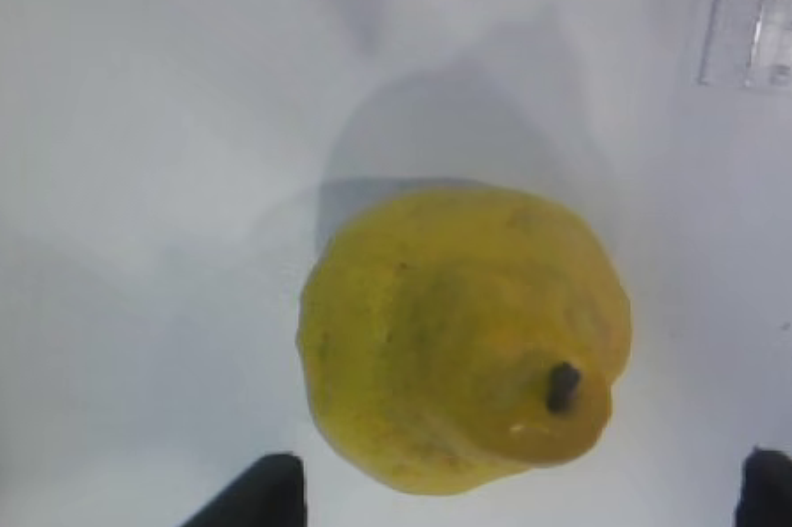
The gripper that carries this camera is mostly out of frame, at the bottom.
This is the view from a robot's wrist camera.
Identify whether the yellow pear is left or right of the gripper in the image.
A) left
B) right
A
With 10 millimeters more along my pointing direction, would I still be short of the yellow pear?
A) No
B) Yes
B
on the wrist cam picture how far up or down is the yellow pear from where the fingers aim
Up: 10 millimeters.
